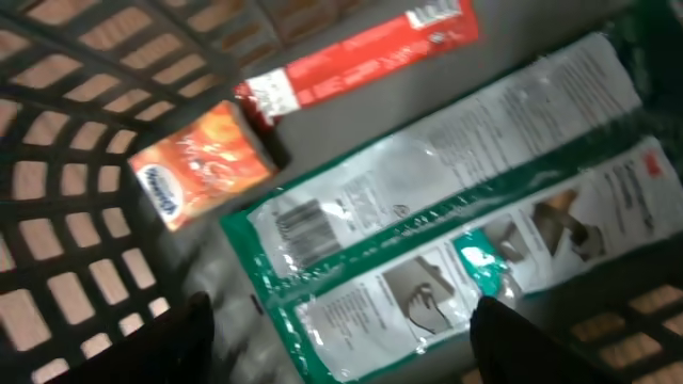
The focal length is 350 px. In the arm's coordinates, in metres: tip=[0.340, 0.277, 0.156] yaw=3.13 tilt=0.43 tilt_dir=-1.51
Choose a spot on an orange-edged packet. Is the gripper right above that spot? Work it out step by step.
Orange-edged packet: pixel (207, 163)
Going straight down, the gripper lands at: (349, 240)
Offset right in the picture ≈ -0.083 m
Offset up in the picture ≈ 0.046 m
Picture right, in the arm's axes = (cos(yaw), sin(yaw)) = (cos(3.13), sin(3.13)) = (-1.000, 0.012)
Picture up, in the arm's axes = (-sin(yaw), cos(yaw)) = (-0.012, -1.000)
Move = offset right × picture right + offset up × picture up = -0.083 × (-1.000, 0.012) + 0.046 × (-0.012, -1.000) = (0.082, -0.047) m
Goal = tip + move = (0.340, 0.277) + (0.082, -0.047) = (0.422, 0.230) m
Distance to move = √(0.082² + (-0.047)²) = 0.095 m
Lined up (within 0.02 m)? 0.095 ≥ 0.02, so no
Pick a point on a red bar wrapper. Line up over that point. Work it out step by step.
Red bar wrapper: pixel (438, 27)
Going straight down, the gripper lands at: (349, 240)
Offset right in the picture ≈ 0.053 m
Offset up in the picture ≈ 0.132 m
Picture right, in the arm's axes = (cos(yaw), sin(yaw)) = (cos(3.13), sin(3.13)) = (-1.000, 0.012)
Picture up, in the arm's axes = (-sin(yaw), cos(yaw)) = (-0.012, -1.000)
Move = offset right × picture right + offset up × picture up = 0.053 × (-1.000, 0.012) + 0.132 × (-0.012, -1.000) = (-0.055, -0.131) m
Goal = tip + move = (0.340, 0.277) + (-0.055, -0.131) = (0.285, 0.146) m
Distance to move = √((-0.055)² + (-0.131)²) = 0.142 m
Lined up to begin with (within 0.02 m)? 0.142 ≥ 0.02, so no
